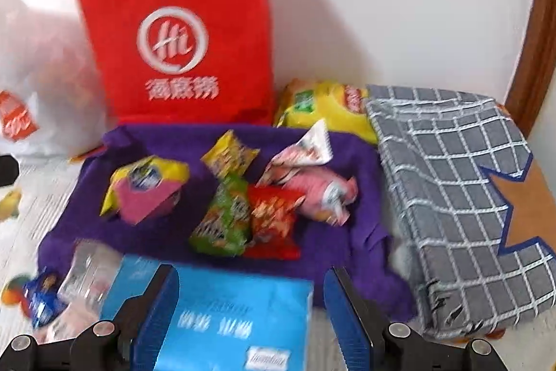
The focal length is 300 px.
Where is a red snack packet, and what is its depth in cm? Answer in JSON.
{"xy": [273, 205], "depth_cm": 27.7}
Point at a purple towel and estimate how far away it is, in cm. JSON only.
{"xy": [354, 246], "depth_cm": 26.2}
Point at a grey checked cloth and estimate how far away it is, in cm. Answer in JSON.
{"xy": [442, 142], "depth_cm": 33.5}
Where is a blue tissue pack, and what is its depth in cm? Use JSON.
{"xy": [238, 329], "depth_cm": 18.1}
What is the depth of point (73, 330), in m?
0.22
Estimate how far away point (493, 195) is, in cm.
28.2
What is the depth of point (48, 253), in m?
0.26
